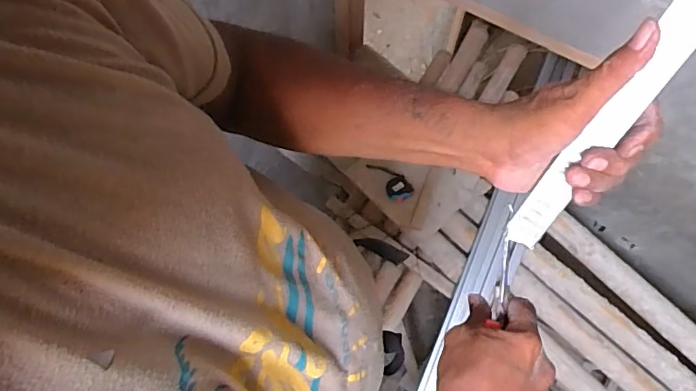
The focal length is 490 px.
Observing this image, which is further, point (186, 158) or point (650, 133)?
point (650, 133)

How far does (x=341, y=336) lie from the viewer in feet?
1.311

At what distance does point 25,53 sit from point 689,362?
1.703 m

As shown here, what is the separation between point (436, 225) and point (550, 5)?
67.2 centimetres

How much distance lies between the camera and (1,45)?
19.7cm

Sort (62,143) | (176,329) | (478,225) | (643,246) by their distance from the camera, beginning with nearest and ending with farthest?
1. (62,143)
2. (176,329)
3. (478,225)
4. (643,246)

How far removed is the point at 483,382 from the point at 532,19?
1.051 meters

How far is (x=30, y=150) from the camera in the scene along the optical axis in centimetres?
19.7

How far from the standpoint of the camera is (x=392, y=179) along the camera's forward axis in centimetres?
151.8

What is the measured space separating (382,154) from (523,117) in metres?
0.123

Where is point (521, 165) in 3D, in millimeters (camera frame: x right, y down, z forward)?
(134, -23, 380)

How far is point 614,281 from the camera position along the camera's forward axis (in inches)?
57.32

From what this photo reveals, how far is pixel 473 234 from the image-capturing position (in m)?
1.509

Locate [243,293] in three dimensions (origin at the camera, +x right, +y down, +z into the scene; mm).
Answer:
(-63, 60, 299)

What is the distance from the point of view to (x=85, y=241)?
0.682ft

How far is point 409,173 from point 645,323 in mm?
813

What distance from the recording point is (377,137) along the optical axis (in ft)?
1.370

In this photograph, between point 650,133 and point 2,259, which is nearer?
point 2,259

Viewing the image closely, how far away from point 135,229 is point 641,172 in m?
1.521

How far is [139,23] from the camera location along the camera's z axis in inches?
10.90

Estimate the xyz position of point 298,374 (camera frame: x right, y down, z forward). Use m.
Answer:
(-0.035, 0.129, 0.355)

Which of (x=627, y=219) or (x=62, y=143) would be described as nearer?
(x=62, y=143)

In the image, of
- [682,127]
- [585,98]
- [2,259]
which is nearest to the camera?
[2,259]
